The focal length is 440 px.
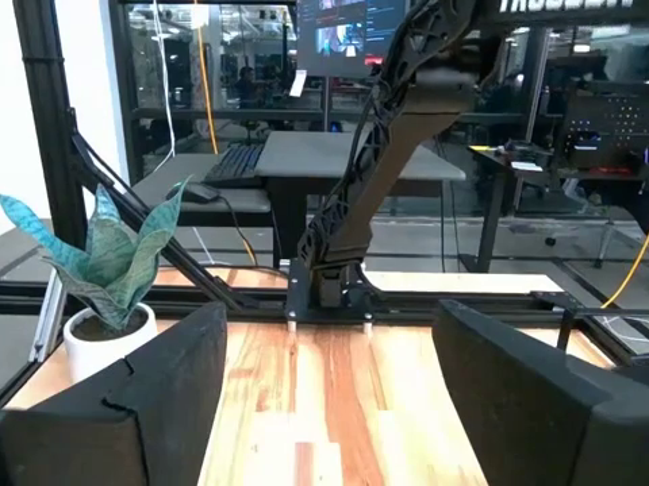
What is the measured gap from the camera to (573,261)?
317.3 cm

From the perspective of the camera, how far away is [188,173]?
119.7 centimetres

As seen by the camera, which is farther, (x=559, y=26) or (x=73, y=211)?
(x=73, y=211)

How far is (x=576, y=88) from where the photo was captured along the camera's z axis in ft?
6.770

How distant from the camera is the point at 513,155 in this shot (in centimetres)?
246.5

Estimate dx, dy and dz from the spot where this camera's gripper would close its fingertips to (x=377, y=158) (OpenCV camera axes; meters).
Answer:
(0.051, -0.106, 0.351)

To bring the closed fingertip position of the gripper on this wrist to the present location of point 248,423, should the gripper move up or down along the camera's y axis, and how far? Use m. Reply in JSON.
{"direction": "down", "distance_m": 0.171}

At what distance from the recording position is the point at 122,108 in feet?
11.083

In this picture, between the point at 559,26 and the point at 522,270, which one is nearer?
the point at 559,26

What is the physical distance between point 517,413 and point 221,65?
371.1 centimetres

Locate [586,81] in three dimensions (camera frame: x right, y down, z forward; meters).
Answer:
(1.175, -0.731, 2.054)

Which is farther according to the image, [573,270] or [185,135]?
[185,135]

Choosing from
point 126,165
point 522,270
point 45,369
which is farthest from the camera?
point 126,165

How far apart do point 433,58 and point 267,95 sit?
3295mm

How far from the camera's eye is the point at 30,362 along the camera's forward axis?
0.522m

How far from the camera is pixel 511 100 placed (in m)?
3.275

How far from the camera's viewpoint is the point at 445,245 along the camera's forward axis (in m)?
3.289

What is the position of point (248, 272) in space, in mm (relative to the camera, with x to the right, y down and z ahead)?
(-140, 52, 788)

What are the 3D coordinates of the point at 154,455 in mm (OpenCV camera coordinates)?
(-25, 31, 62)

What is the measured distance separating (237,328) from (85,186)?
0.283 meters

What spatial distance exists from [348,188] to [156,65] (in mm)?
3438

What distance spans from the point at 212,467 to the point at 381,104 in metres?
0.379

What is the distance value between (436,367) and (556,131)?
6.645ft

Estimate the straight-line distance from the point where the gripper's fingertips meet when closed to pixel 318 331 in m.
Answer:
0.532

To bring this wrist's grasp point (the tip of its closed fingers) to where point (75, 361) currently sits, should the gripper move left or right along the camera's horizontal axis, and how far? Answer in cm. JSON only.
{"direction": "left", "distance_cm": 27.7}

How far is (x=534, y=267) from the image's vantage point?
303.6 centimetres

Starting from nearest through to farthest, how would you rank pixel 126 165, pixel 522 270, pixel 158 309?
1. pixel 158 309
2. pixel 522 270
3. pixel 126 165
